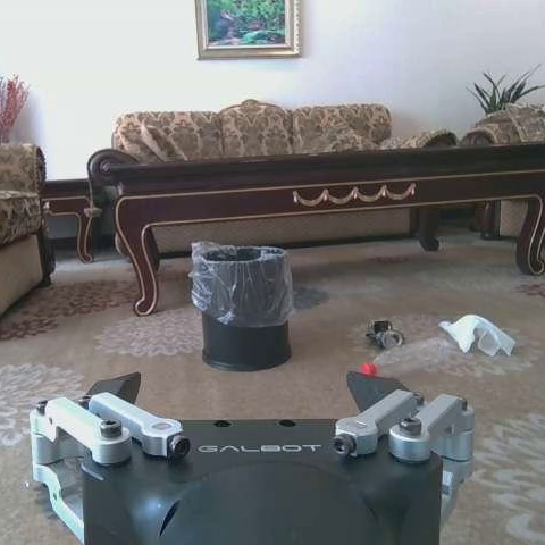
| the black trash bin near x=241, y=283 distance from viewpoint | 39in |
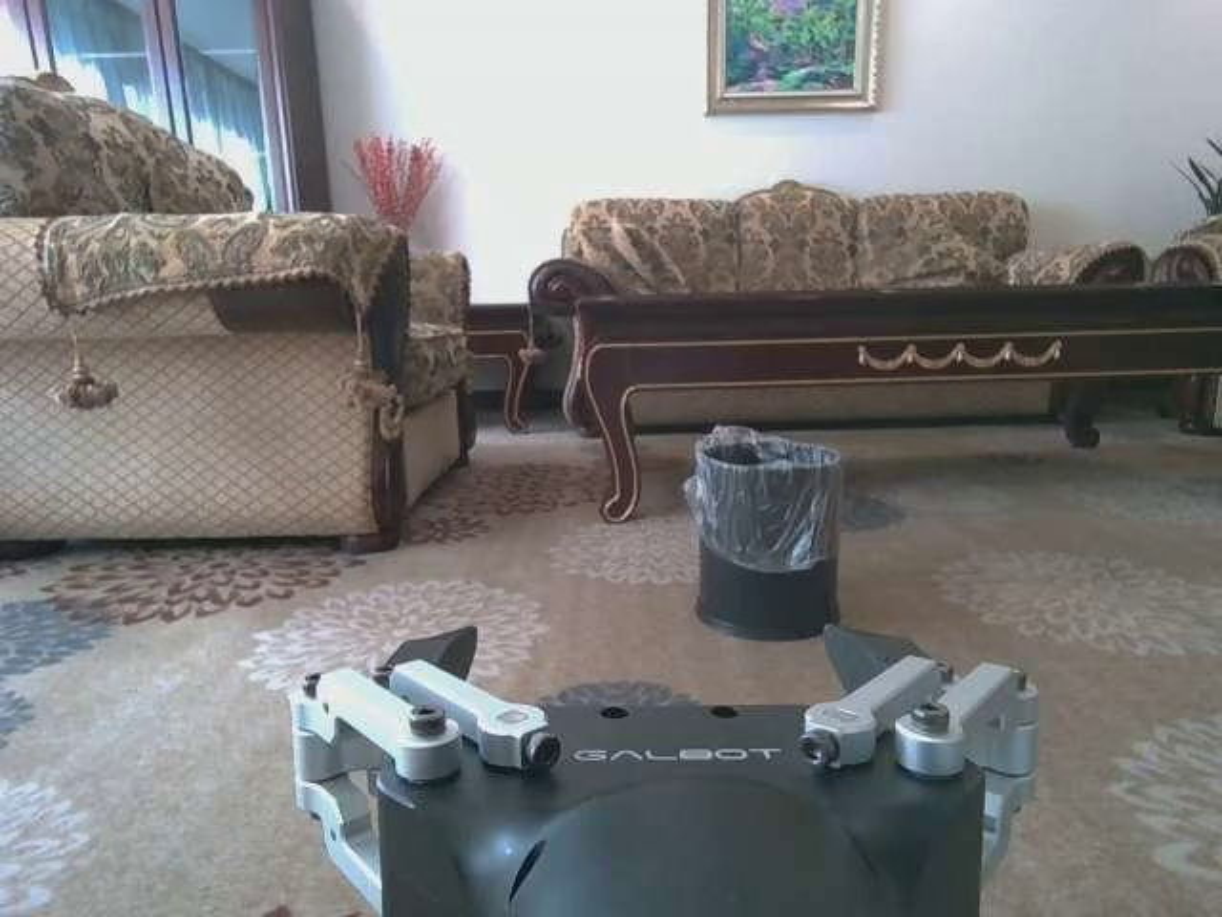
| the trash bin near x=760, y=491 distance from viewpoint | 42in |
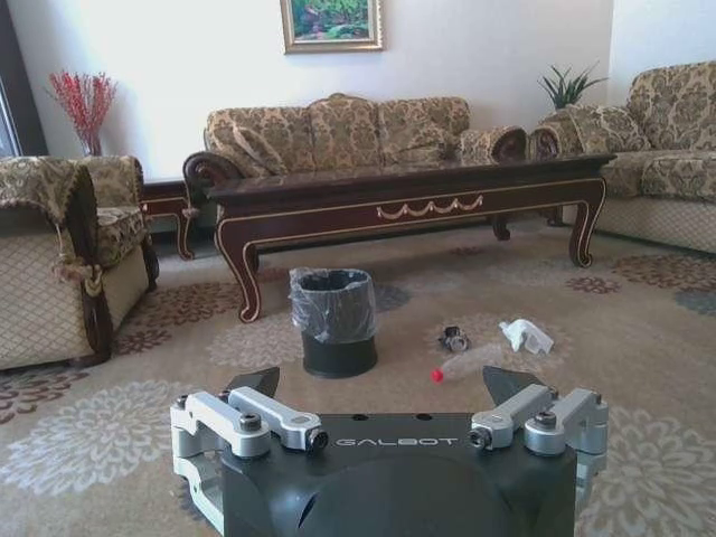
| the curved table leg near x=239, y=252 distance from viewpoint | 64in |
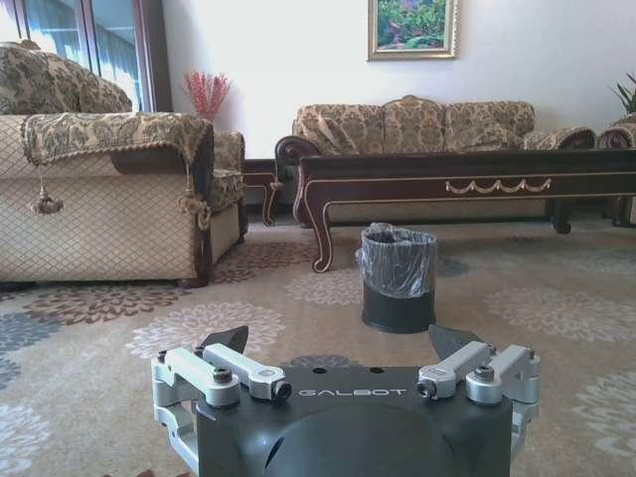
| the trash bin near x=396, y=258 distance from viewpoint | 42in |
